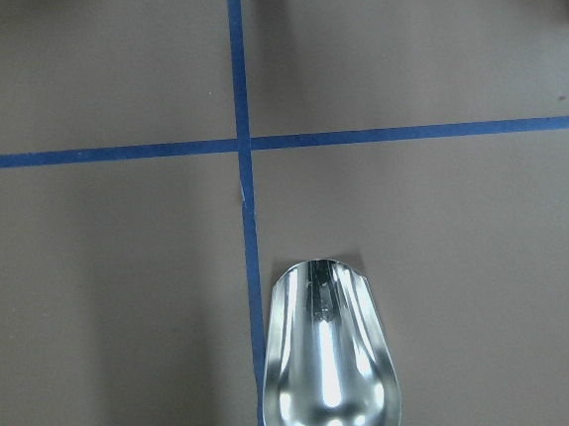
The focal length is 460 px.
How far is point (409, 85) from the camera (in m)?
0.364
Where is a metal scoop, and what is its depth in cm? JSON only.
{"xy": [327, 357], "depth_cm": 33.8}
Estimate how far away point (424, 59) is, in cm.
36.5
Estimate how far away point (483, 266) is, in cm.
36.8
